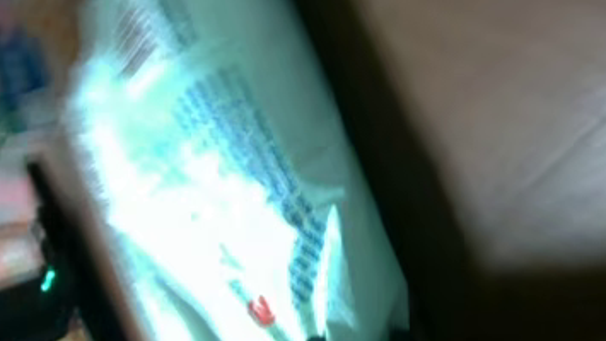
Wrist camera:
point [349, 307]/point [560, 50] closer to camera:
point [560, 50]
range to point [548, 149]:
65 mm
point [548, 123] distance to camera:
64 mm
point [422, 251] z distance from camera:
93 mm
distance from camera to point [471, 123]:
74 mm
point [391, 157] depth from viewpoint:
93 mm
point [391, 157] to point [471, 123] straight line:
21 mm
